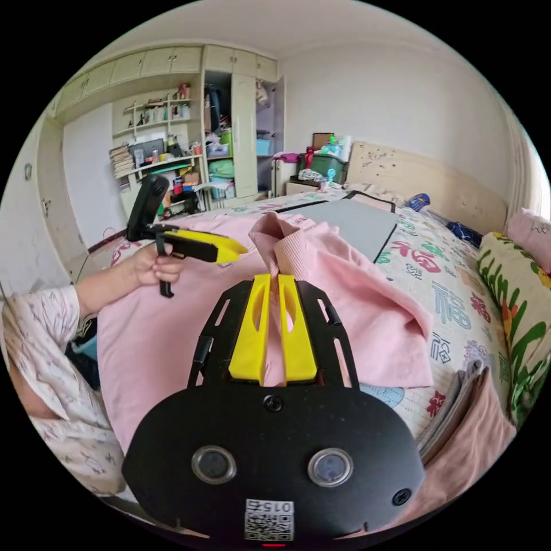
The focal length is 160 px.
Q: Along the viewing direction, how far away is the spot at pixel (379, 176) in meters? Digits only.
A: 1.82
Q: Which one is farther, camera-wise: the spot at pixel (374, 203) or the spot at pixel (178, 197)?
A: spot at pixel (178, 197)
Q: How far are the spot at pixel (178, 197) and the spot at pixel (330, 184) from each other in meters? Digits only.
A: 2.88
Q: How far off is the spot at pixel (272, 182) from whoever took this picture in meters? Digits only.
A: 2.87
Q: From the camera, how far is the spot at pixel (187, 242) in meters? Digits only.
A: 0.24
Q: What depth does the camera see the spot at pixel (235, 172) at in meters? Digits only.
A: 2.76
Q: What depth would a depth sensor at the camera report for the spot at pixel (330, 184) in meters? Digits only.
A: 1.98
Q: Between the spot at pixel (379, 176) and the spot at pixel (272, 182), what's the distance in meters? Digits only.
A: 1.96
